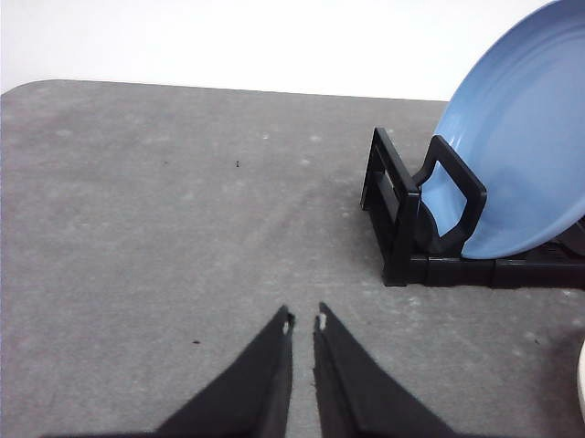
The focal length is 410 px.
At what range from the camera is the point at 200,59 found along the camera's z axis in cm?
68.1

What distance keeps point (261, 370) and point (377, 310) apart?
0.698ft

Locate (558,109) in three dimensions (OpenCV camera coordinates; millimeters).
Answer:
(183, -78, 300)

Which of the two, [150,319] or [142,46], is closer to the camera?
[150,319]

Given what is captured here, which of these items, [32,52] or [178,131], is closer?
[178,131]

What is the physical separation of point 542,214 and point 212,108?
484 millimetres

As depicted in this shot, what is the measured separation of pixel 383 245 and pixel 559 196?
0.129m

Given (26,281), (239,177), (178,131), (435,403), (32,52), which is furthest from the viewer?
(32,52)

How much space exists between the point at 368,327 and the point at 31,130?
470mm

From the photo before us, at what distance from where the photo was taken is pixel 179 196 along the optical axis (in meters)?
0.399

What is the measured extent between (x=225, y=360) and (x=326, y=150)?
33.3 centimetres

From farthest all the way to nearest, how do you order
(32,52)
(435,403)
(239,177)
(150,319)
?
(32,52) > (239,177) > (150,319) > (435,403)

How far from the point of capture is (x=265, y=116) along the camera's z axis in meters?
0.608

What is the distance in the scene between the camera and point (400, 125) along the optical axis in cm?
61.8

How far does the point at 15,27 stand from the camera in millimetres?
644

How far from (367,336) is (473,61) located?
1.961 ft

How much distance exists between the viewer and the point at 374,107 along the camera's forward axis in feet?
2.232

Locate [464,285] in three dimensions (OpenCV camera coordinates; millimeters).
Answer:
(122, 51, 318)

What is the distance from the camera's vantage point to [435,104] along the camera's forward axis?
2.362 ft

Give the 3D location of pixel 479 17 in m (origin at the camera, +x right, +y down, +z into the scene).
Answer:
(0.277, -0.319, 0.661)

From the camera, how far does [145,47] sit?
668 millimetres

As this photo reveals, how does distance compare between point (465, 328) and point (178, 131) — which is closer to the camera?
point (465, 328)

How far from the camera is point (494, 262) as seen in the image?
0.304 metres
